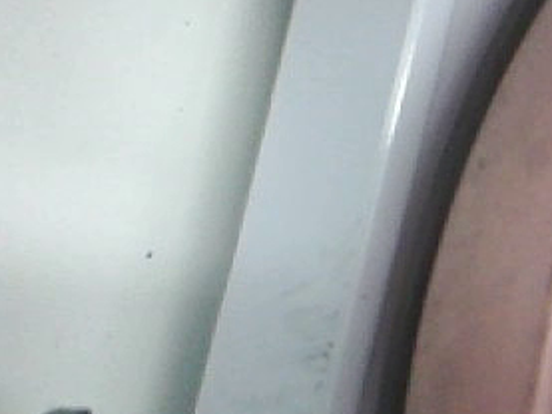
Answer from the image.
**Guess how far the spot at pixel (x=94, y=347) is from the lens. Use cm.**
17.4

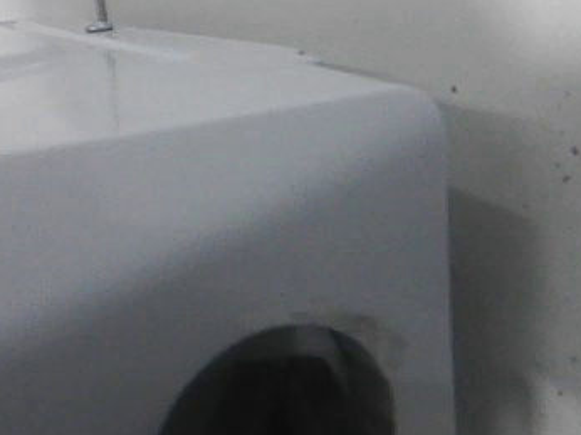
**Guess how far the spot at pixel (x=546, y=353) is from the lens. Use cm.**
12.8

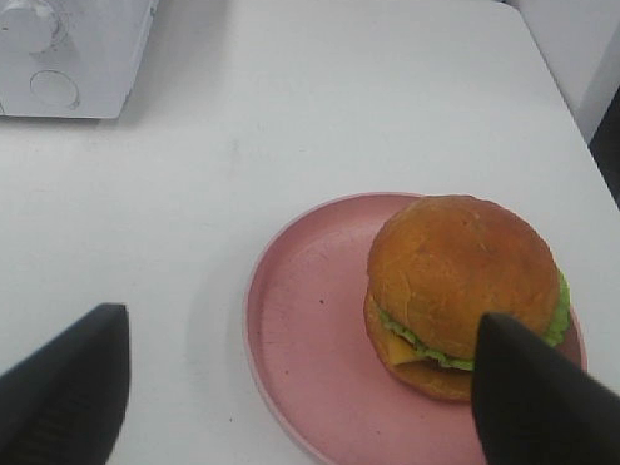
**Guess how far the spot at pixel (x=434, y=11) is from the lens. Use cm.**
66.5

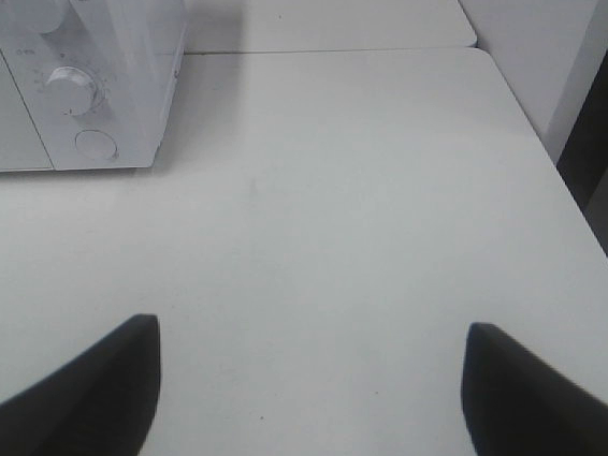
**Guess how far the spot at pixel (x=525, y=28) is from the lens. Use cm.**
59.9

